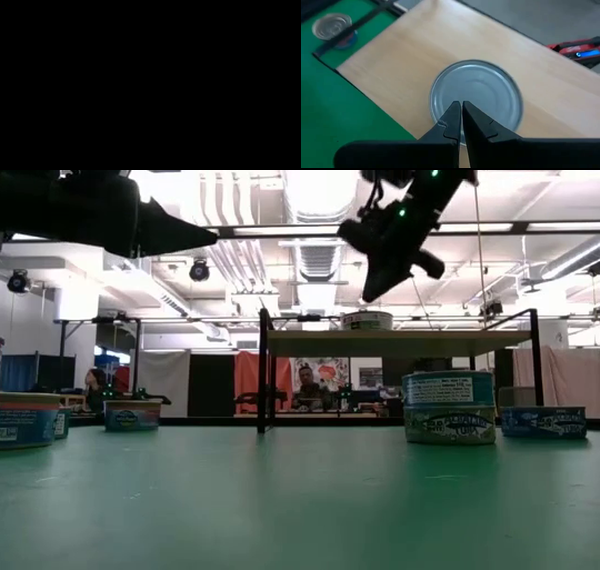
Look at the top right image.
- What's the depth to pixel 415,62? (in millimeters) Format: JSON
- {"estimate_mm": 194}
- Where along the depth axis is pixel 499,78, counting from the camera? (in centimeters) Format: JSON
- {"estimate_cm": 15}
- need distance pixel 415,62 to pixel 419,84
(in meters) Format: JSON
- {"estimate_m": 0.03}
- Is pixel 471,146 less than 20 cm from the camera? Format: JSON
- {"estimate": true}
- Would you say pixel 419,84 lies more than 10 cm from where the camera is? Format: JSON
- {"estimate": true}
